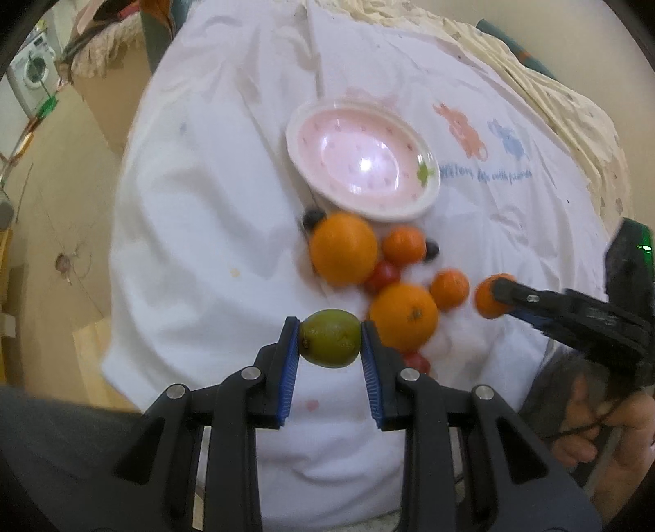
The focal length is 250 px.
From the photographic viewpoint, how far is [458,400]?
0.213 feet

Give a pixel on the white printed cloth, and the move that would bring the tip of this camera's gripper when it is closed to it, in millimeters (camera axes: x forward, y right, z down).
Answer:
(205, 205), offset (75, -112, -87)

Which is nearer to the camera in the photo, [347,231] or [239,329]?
[239,329]

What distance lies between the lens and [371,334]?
0.102 meters

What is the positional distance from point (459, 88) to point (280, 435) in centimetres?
71.1

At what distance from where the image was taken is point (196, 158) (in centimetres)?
20.8

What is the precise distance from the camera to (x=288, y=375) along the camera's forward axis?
82 millimetres

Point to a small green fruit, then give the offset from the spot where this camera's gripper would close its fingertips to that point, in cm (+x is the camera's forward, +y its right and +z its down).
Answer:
[330, 338], offset (-2.4, 0.1, -0.2)

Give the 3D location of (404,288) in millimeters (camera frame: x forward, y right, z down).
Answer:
(208, 64, 22)

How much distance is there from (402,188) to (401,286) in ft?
0.476

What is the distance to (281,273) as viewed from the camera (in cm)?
21.4

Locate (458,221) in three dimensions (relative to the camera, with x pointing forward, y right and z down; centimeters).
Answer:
(28.9, 16.5, -5.3)

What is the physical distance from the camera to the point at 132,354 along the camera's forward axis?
0.493 ft

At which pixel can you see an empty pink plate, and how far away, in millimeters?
(426, 201), 273 millimeters

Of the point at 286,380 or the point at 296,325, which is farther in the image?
the point at 296,325

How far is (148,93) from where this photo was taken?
233 mm

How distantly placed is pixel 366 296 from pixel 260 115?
0.249 m

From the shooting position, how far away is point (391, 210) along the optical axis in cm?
26.1

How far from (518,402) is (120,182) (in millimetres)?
559

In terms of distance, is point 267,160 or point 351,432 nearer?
point 351,432
